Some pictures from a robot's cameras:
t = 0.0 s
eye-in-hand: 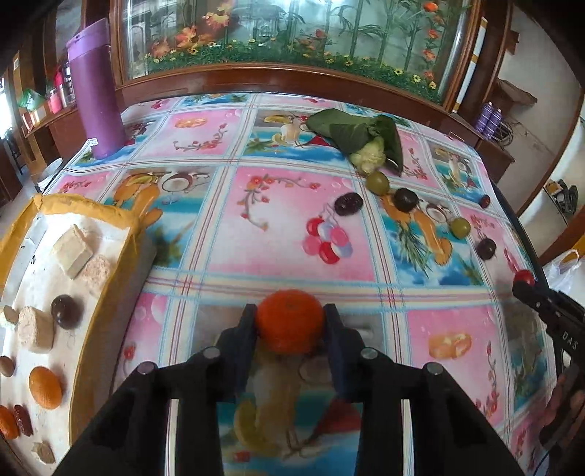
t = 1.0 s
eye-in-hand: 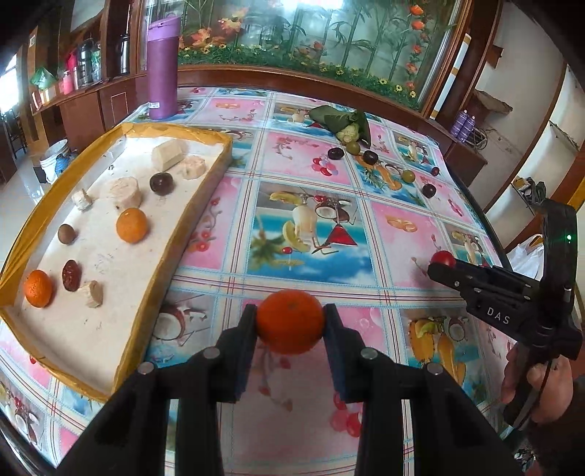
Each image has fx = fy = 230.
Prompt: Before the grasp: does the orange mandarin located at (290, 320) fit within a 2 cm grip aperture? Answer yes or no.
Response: No.

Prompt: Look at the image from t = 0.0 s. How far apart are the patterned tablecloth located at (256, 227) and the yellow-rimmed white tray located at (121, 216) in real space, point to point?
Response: 10.4 cm.

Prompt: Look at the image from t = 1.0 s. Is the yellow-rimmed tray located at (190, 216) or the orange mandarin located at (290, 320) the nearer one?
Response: The orange mandarin.

